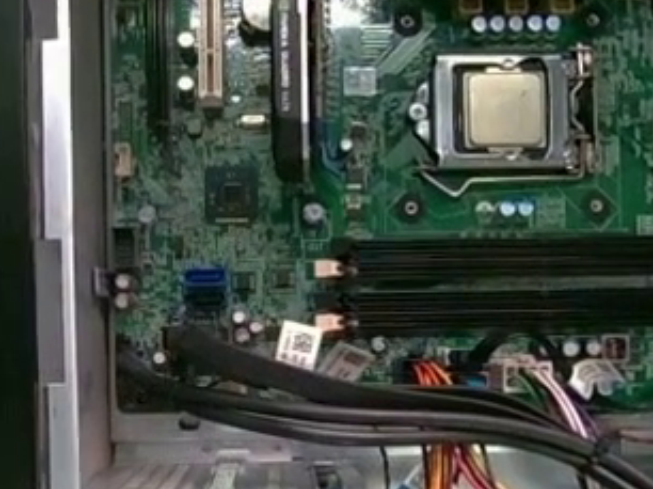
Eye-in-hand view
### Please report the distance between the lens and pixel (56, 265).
18.5 cm

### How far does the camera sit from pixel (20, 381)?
17.5 cm

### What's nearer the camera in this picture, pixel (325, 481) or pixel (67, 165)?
pixel (67, 165)

